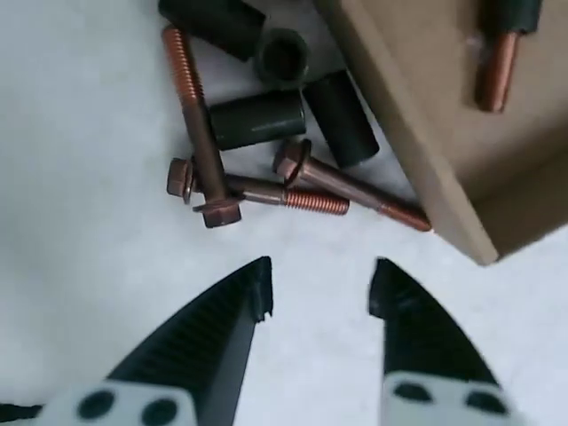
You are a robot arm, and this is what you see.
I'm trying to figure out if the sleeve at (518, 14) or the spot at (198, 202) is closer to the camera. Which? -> sleeve at (518, 14)
